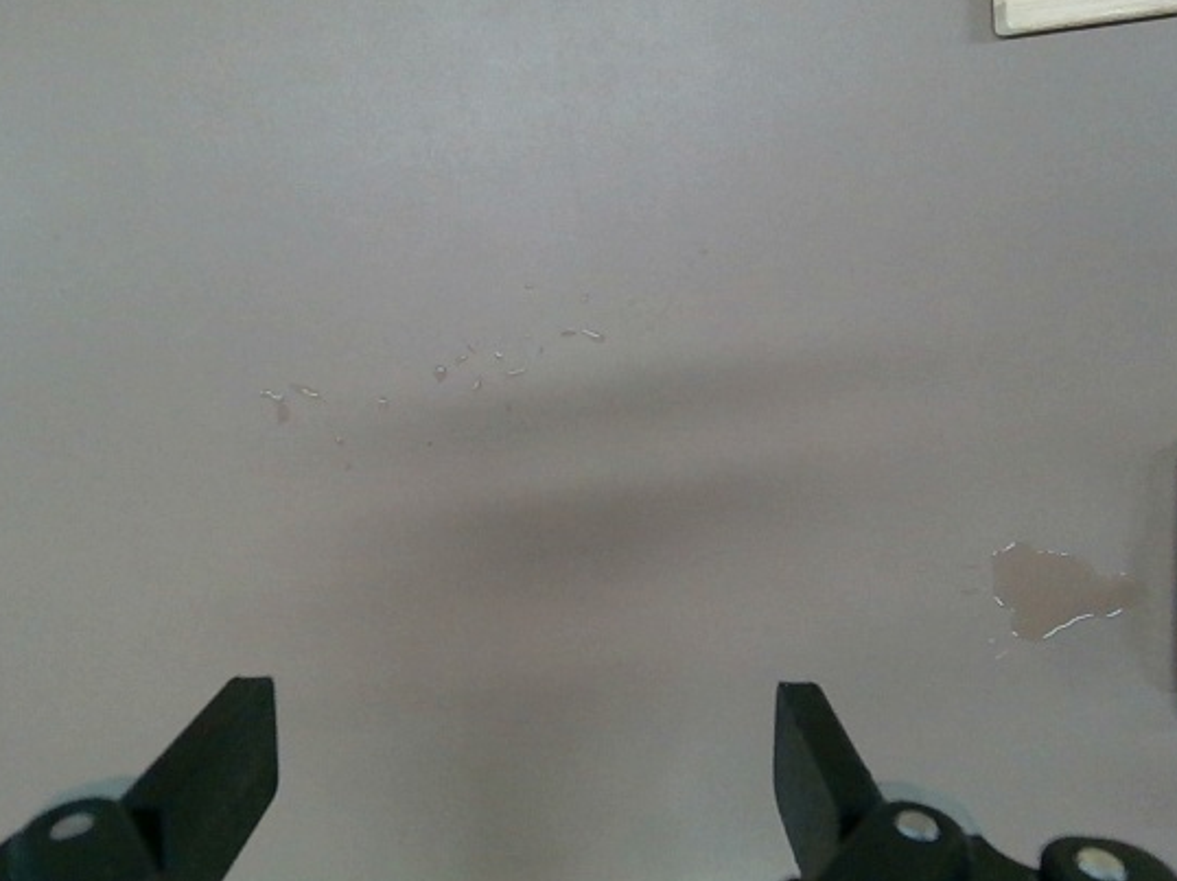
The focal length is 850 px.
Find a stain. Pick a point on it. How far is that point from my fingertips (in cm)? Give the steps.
Where the fingertips would meet: at (528, 701), depth ≈ 16.4 cm
Stain: at (1053, 591), depth ≈ 55.6 cm
Ahead = object depth − fingertip depth = 55.6 − 16.4 = 39.2 cm
Right of the fingertips ≈ 32.2 cm
Down from the fingertips ≈ 7.7 cm
Total distance = √(ahead² + right² + down²) = √(39.2² + 32.2² + 7.7²) = 51.3 cm
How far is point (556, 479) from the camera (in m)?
0.54
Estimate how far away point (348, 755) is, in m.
0.59
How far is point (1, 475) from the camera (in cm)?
54.8
